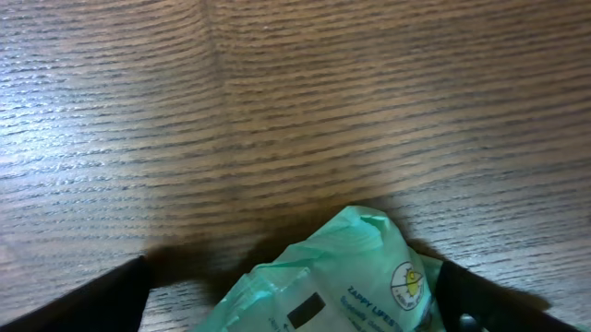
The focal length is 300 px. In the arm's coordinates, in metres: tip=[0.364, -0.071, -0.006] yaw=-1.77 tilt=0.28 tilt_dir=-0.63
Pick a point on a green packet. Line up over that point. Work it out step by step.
Green packet: at (347, 282)
Spot straight below the gripper: (292, 274)
Offset right in the picture: about 0.016 m
Offset up in the picture: about 0.002 m
Picture right, in the arm's axes = (cos(yaw), sin(yaw)) = (cos(-1.77), sin(-1.77)) = (-0.198, -0.980)
Picture up, in the arm's axes = (-sin(yaw), cos(yaw)) = (0.980, -0.198)
Move = offset right * picture right + offset up * picture up = 0.016 * (-0.198, -0.980) + 0.002 * (0.980, -0.198) = (-0.001, -0.016) m
Target = tip + move = (0.364, -0.071) + (-0.001, -0.016) = (0.363, -0.087) m
Length of the move = sqrt((-0.001)^2 + (-0.016)^2) = 0.016 m
Lined up to begin with (within 0.02 m)? 0.016 < 0.02, so yes
